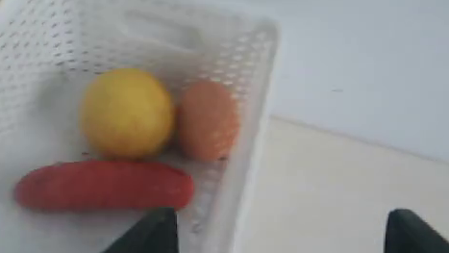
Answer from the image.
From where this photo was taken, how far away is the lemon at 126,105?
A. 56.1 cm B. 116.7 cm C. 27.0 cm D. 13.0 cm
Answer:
C. 27.0 cm
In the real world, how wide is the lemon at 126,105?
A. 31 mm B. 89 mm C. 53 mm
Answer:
C. 53 mm
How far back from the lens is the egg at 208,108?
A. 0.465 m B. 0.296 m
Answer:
B. 0.296 m
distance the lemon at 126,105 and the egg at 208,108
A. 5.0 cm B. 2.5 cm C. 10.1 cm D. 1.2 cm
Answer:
A. 5.0 cm
